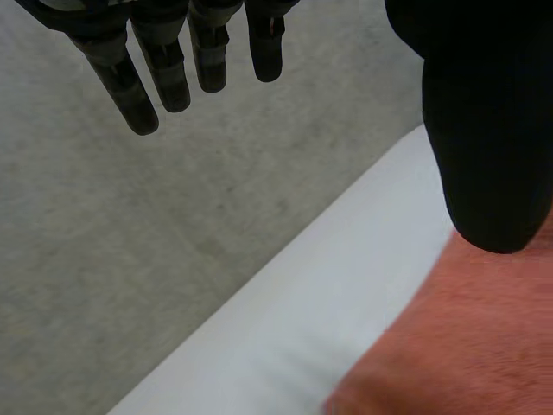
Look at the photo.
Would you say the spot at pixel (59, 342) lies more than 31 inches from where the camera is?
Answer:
Nope.
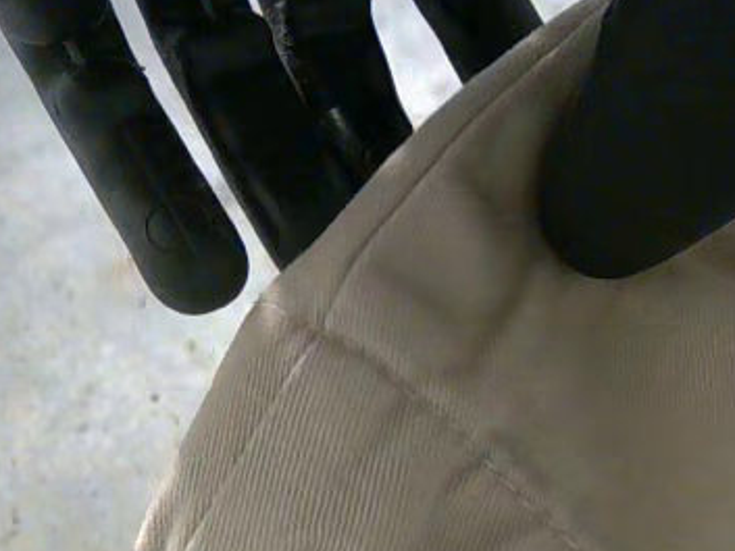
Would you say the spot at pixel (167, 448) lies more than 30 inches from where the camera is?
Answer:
Nope.
